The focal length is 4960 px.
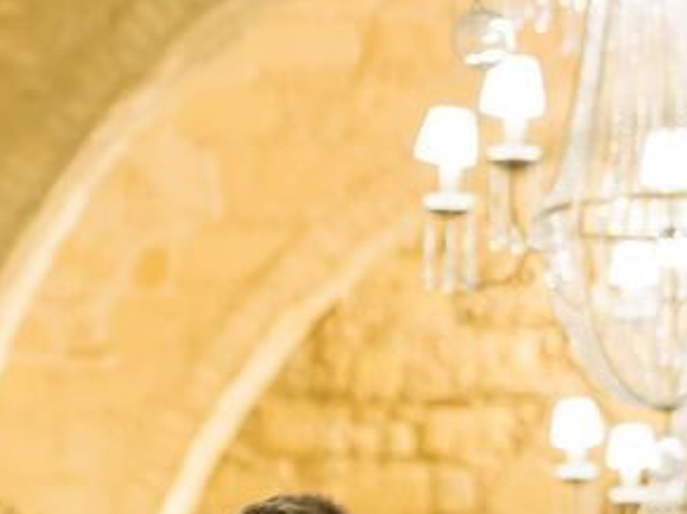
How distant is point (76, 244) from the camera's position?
62.1ft

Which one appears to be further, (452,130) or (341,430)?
(341,430)

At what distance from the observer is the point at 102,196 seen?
1872 centimetres

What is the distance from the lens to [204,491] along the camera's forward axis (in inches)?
852

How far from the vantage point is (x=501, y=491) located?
858 inches

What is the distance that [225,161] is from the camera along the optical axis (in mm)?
18972

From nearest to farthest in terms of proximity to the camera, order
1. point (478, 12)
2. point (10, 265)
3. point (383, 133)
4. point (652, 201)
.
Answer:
point (478, 12), point (652, 201), point (10, 265), point (383, 133)

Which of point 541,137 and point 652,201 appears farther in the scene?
point 541,137

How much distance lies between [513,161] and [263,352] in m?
7.14

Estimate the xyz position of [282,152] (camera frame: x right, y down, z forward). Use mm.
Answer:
(-234, -400, 18895)

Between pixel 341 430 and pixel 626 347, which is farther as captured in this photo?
pixel 341 430

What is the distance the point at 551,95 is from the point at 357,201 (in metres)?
0.84

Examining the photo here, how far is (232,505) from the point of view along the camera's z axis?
21.6 m

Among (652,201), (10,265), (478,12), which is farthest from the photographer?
(10,265)

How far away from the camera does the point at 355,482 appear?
2179 centimetres

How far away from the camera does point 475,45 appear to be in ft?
26.1

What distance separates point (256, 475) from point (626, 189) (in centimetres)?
1041

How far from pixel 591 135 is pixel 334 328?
34.6 feet

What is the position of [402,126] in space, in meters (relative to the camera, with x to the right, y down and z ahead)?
(0.22, -0.49, 18.60)

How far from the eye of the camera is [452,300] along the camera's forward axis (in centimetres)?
2183

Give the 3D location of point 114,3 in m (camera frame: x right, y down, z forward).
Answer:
(-0.64, -0.71, 13.90)

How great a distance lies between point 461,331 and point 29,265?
8062 mm

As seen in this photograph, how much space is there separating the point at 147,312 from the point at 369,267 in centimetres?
165
